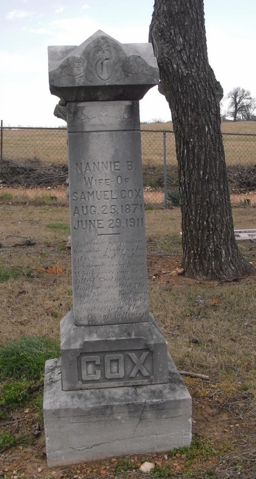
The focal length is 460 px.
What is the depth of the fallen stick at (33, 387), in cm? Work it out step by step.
Edge pixels: (21, 395), (43, 382)
Actual span ≈ 19.2 cm
Apparent span = sqrt((43 - 21)^2 + (395 - 382)^2) = 26 px
Depth = focal length * actual span / apparent span = 460 * 19.2 / 26 = 339.7 cm
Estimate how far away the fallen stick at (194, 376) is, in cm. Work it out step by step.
Edge pixels: (179, 372), (209, 378)
Actual span ≈ 24.0 cm
Apparent span = sqrt((209 - 179)^2 + (378 - 372)^2) = 31 px
Depth = focal length * actual span / apparent span = 460 * 24.0 / 31 = 356.1 cm
